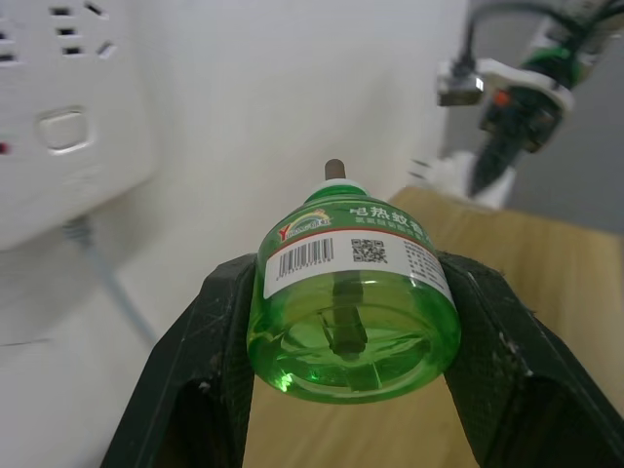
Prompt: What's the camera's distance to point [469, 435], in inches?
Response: 2.8 inches

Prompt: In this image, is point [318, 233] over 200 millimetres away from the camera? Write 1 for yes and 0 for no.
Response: 0

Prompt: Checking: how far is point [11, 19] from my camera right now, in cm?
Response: 11.8 centimetres

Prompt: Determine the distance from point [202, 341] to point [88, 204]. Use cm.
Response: 12.4 centimetres

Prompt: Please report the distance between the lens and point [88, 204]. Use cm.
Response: 15.7 centimetres

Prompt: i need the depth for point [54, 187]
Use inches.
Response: 5.6 inches

